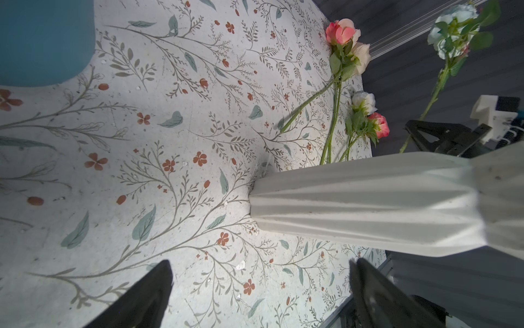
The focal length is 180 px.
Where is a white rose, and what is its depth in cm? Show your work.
Location: (363, 99)
Edge pixels: (361, 91), (366, 115)
Size in the image = √((366 − 361)² + (115 − 91)²) = 25 px
Real size ≈ 7.3 cm
Distance from the camera = focal length × real size ÷ size in the image = 180 × 7.3 ÷ 25 = 52.6 cm
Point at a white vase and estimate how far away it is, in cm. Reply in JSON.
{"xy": [428, 204], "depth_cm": 12.4}
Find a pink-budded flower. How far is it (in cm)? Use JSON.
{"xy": [379, 120], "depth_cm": 62.8}
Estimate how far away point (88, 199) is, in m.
0.151
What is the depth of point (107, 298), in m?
0.151
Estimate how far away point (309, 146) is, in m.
0.392
